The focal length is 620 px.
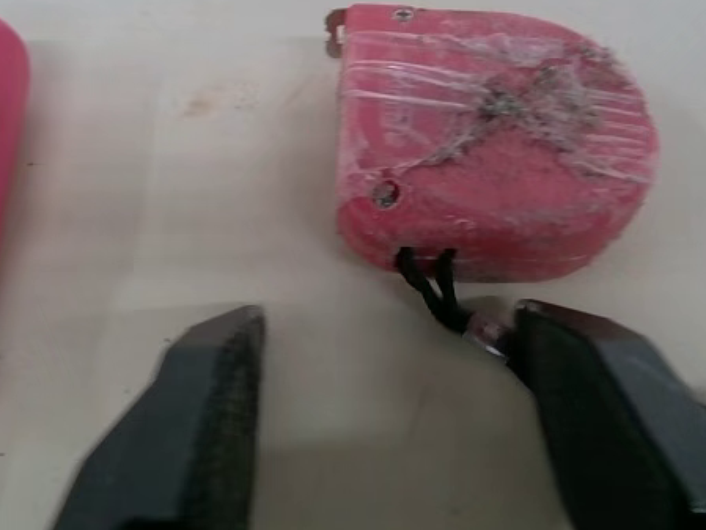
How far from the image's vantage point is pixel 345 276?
114 millimetres

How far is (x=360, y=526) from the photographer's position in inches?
3.62

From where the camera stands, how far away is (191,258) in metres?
0.113

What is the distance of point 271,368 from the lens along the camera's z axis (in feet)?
0.343

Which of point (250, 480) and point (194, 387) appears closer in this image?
point (194, 387)

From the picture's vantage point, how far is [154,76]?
13.3 cm

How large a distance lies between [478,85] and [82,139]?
0.079m

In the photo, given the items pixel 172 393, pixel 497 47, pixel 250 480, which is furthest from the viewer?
pixel 497 47

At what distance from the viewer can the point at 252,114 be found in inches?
5.05

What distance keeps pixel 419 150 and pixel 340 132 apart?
0.014 m

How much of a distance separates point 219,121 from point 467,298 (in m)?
0.061

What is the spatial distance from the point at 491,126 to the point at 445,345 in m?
0.038

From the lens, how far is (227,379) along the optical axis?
2.87 inches

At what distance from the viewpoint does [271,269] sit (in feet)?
0.371

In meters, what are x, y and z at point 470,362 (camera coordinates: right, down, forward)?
(0.020, 0.017, 0.107)

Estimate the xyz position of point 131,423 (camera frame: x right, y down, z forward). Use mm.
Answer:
(-24, 17, 65)

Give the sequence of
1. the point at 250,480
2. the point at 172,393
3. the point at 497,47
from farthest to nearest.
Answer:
the point at 497,47
the point at 250,480
the point at 172,393

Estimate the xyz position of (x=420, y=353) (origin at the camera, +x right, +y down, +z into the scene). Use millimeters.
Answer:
(11, 15, 108)

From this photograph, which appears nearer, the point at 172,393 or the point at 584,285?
the point at 172,393

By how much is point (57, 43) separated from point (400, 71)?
0.266 feet

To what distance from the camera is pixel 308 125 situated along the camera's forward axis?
0.128m
